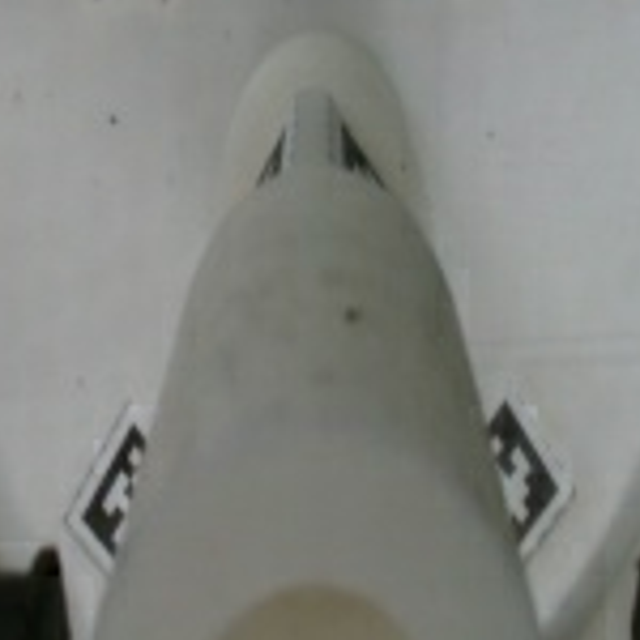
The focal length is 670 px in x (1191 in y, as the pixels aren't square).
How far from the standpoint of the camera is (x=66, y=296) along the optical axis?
0.151 metres

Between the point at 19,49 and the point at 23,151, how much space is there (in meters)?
0.012

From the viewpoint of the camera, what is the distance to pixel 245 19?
0.139 meters

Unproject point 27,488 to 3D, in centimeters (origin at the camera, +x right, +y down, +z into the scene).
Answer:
(-7.0, 2.3, 16.2)

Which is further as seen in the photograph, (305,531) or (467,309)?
(467,309)

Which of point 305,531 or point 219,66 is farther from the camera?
point 219,66

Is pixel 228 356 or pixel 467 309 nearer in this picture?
pixel 228 356

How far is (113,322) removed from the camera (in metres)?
0.153

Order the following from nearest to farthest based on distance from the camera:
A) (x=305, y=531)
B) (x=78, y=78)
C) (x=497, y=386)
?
(x=305, y=531)
(x=78, y=78)
(x=497, y=386)

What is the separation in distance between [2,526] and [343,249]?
126mm

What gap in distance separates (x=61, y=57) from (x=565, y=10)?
0.106m

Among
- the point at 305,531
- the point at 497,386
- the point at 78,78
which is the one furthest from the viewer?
the point at 497,386

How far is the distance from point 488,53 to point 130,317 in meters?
0.086

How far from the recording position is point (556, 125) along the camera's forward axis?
0.147 m

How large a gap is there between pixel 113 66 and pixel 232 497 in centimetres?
9.9

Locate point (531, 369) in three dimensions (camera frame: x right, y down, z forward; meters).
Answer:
(0.049, 0.006, 0.160)

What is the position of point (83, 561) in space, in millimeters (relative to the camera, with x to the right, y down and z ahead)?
(-58, 33, 167)

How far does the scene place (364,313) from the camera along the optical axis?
0.064 m

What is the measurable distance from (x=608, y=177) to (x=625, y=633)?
2.46 inches

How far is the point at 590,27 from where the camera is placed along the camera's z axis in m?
0.142

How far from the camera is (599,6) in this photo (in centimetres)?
14.1

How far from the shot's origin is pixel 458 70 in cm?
14.3

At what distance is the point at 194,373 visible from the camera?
0.066 m
